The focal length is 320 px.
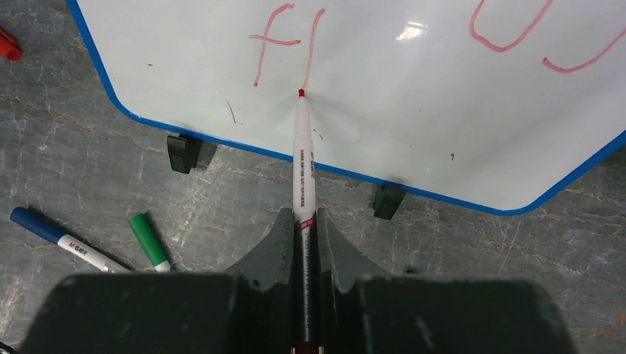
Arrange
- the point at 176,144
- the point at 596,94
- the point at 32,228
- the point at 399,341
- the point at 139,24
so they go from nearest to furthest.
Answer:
the point at 399,341 < the point at 596,94 < the point at 139,24 < the point at 176,144 < the point at 32,228

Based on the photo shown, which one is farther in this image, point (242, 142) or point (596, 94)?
point (242, 142)

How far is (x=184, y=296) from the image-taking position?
0.107 ft

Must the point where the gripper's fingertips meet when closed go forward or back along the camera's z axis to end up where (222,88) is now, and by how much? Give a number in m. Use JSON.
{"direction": "forward", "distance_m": 0.037}

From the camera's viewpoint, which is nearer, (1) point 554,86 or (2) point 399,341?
(2) point 399,341

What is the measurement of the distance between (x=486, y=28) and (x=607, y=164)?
0.198 m

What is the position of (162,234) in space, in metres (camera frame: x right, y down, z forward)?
(-0.119, 0.045, 0.253)

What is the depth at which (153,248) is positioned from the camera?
24.6 centimetres

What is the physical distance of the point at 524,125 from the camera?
0.536ft

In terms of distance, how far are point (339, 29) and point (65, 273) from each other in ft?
0.922

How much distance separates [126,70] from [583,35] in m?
0.231

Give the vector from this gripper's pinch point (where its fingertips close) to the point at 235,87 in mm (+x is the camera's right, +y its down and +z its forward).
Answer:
(-43, -70, 35)

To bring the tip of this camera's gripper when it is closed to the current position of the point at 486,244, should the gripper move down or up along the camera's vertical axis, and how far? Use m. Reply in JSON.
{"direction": "down", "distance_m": 0.035}

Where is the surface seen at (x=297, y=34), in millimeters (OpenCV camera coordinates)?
(-7, -69, 153)

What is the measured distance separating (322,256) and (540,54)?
0.423ft

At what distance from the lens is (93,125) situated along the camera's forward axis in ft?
0.817

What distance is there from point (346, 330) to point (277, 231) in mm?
74

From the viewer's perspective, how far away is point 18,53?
0.802 ft

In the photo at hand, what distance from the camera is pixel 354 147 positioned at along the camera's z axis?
0.202 meters

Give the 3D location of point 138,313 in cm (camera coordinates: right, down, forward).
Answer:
(-1.7, 1.4, 3.2)

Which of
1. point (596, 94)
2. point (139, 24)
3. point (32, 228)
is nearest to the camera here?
point (596, 94)

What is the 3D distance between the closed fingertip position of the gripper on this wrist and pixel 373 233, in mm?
116

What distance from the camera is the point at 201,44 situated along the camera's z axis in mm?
167

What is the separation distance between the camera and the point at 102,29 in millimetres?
173

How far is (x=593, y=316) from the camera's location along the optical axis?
9.91 inches

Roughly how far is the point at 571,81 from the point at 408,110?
71mm

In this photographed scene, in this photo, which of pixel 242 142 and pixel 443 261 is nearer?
pixel 242 142
